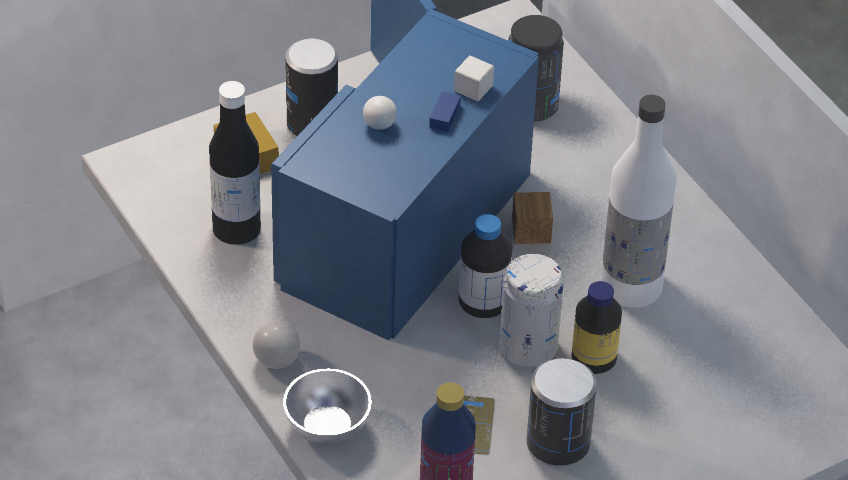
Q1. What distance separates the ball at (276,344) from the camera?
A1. 10.3 feet

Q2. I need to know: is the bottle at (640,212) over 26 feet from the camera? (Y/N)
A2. N

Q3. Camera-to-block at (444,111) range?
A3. 10.4 feet

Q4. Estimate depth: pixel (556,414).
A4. 9.9 feet

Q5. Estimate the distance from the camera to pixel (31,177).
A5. 12.8 feet

